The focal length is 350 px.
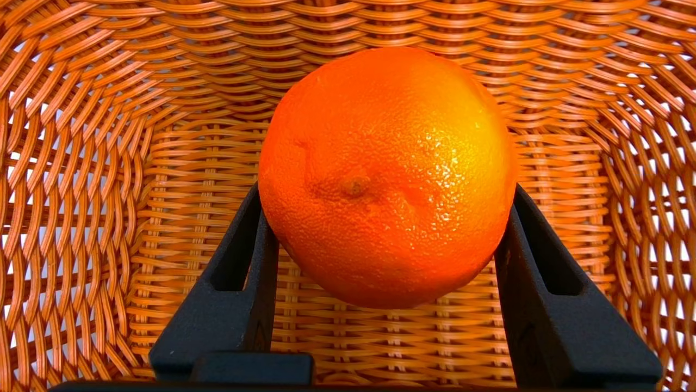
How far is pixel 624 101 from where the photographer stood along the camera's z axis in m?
0.15

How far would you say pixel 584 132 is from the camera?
17.3cm

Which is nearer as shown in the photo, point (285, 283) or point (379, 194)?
point (379, 194)

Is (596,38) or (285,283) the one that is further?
(285,283)

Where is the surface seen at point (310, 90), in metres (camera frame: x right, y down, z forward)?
(-0.010, -0.027, 0.089)

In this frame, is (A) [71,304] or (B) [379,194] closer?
(B) [379,194]

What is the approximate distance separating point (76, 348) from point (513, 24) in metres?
0.21

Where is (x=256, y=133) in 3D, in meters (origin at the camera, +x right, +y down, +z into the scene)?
(-0.049, -0.034, 0.185)

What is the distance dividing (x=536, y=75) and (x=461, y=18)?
0.05m

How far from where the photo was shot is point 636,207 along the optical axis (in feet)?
0.51

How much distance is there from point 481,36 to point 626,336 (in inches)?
4.22

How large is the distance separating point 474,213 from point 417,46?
0.08 metres

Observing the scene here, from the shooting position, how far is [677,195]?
0.456 feet

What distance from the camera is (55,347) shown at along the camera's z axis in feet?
0.45

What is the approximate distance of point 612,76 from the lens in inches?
5.69

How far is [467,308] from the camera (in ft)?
0.53

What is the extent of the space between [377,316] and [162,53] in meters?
0.15

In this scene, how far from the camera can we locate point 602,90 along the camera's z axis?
0.496 feet

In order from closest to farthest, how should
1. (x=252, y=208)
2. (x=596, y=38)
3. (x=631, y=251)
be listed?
(x=252, y=208) → (x=596, y=38) → (x=631, y=251)

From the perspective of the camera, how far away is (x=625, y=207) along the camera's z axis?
0.518 ft

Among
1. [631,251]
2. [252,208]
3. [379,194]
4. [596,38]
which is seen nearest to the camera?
[379,194]

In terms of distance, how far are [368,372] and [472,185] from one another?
114mm

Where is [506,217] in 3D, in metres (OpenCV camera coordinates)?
(0.040, 0.005, 0.091)
